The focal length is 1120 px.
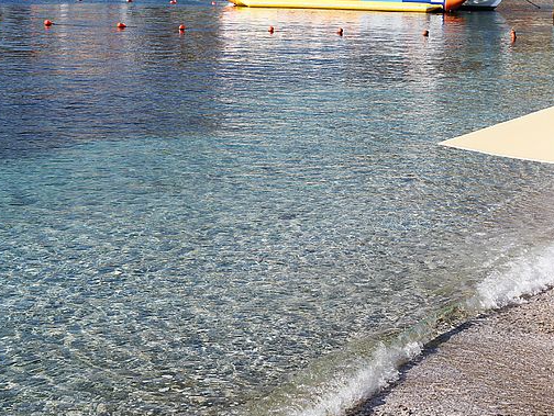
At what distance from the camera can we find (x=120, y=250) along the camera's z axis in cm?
1251

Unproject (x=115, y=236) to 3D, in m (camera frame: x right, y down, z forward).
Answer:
(-1.86, 0.33, 13.03)

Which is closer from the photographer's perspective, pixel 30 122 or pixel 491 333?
pixel 491 333

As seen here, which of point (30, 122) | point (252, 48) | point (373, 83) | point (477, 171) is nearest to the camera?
point (477, 171)

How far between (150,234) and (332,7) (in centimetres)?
3325

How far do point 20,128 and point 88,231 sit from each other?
7.51 metres

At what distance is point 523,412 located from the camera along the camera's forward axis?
8.15 meters

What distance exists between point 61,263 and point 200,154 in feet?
19.9

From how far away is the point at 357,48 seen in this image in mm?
33782

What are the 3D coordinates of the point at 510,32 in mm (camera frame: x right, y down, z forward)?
(7820, -5887, 37508)

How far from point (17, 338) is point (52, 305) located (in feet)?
3.06

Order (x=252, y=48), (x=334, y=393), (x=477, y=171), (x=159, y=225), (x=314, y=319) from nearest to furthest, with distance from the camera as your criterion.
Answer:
(x=334, y=393), (x=314, y=319), (x=159, y=225), (x=477, y=171), (x=252, y=48)

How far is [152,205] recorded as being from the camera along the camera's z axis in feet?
47.6

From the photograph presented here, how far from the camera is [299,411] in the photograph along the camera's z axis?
8323mm

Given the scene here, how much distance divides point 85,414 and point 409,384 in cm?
250

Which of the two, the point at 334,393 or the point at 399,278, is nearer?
the point at 334,393

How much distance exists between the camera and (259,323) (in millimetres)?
10239

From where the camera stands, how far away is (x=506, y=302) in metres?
10.7

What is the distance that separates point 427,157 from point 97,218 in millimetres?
5978

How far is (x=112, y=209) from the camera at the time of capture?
14.2m

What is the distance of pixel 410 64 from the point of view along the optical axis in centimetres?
2999

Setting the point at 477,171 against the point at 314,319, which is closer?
the point at 314,319

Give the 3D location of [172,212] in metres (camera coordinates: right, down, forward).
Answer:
(-1.32, 0.06, 14.20)
